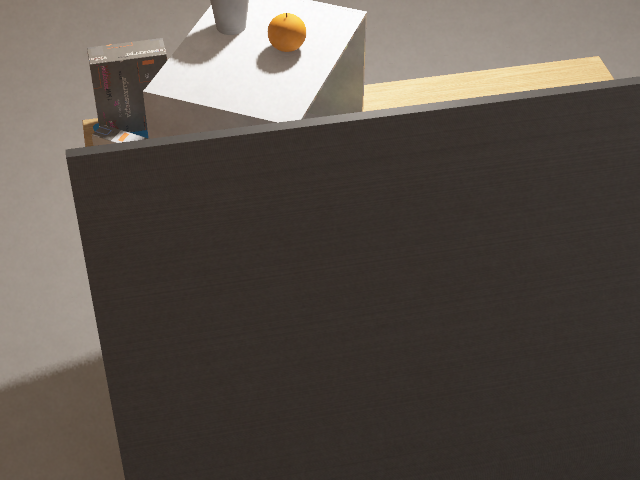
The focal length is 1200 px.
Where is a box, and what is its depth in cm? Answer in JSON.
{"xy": [124, 81], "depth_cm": 262.3}
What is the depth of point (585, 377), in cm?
256.2
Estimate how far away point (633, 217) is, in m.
2.247
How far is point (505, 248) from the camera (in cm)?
223.1
